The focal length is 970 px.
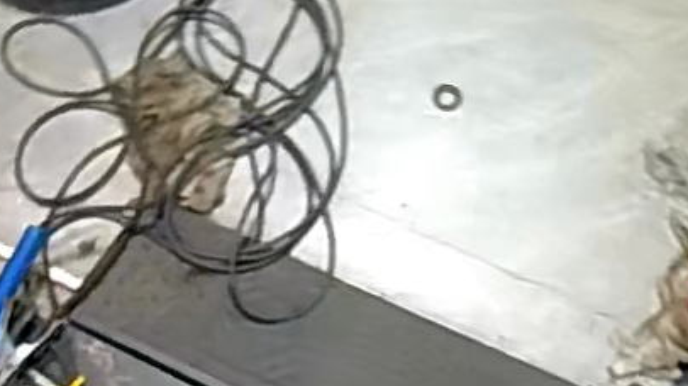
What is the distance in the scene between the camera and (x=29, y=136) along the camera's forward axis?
1.657 meters

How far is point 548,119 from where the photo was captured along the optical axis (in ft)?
5.347

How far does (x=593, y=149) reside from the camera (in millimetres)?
1592

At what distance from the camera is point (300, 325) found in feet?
4.879

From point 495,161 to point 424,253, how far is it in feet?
0.666

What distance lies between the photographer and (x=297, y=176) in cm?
161.8

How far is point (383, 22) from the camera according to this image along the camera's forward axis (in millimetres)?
1737

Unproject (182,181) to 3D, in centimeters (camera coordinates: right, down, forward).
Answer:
(-26.6, -1.9, 160.2)

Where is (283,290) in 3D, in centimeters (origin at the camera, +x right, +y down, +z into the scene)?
(-9.4, 15.2, 152.1)

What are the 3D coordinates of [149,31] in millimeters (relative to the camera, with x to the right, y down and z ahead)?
(-344, -288, 1717)

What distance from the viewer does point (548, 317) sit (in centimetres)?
150.6

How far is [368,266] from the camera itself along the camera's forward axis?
1.553 meters

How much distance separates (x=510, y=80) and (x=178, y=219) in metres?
0.613

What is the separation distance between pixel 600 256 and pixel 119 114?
0.835 meters

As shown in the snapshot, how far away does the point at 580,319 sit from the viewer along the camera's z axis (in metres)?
1.509

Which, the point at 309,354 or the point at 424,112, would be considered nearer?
the point at 309,354

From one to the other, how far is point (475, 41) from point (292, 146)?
1.251ft

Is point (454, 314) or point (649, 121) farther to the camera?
point (649, 121)

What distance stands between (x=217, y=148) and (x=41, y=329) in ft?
1.319

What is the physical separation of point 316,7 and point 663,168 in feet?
2.207

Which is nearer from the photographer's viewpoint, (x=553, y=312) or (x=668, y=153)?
(x=553, y=312)
